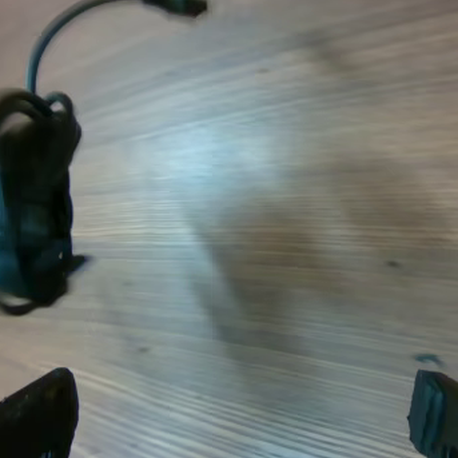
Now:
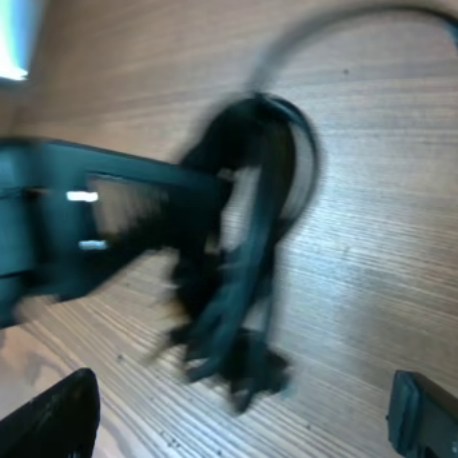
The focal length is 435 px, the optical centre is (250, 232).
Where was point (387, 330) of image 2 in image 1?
[244, 294]
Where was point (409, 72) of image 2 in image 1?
[220, 64]
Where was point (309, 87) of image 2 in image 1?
[144, 93]
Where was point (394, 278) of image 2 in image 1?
[240, 247]
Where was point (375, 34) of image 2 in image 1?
[188, 35]
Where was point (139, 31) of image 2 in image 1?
out of view
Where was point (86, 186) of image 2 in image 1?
moved
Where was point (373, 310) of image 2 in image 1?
[229, 279]
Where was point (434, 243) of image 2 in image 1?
[264, 209]
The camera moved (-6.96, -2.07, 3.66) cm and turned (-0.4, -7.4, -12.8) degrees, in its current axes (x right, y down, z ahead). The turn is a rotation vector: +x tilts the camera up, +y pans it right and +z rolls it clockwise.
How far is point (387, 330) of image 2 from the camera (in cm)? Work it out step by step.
Same point in image 1: (244, 294)
Lens distortion: small
With the camera's turn undone = (244, 294) rotated by (0.4, 7.4, 12.8) degrees = (287, 295)
Disparity in x = 287 - 387 = -100 px
Pixels from centre = 287 - 250 = 37 px
Depth = (focal length × move right - pixels from centre × move ahead) / disparity = (435 × (-6.96) - 37 × 3.66) / (-100) = (-3027.6 - 135.42) / (-100) = -3163.02 / (-100) = 31.6 cm
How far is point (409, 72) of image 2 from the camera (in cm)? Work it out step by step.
Same point in image 1: (220, 64)
Lens distortion: small
With the camera's turn undone = (220, 64) rotated by (0.4, 7.4, 12.8) degrees = (314, 63)
Disparity in x = 314 - 409 = -95 px
Pixels from centre = 314 - 250 = 64 px
Depth = (focal length × move right - pixels from centre × move ahead) / disparity = (435 × (-6.96) - 64 × 3.66) / (-95) = (-3027.6 - 234.24) / (-95) = -3261.84 / (-95) = 34.3 cm
